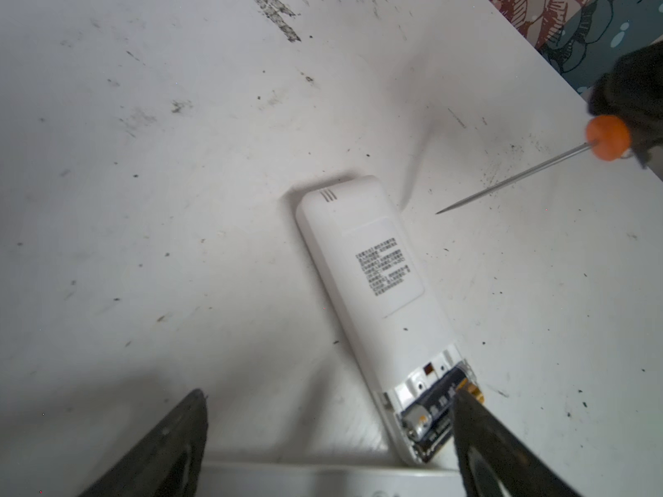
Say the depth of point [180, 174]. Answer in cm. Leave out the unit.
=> 13.1
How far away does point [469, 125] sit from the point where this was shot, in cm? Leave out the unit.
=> 23.6
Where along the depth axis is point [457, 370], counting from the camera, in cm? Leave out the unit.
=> 14.0
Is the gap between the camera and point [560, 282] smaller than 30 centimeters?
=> yes
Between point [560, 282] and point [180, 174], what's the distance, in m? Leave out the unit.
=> 0.266
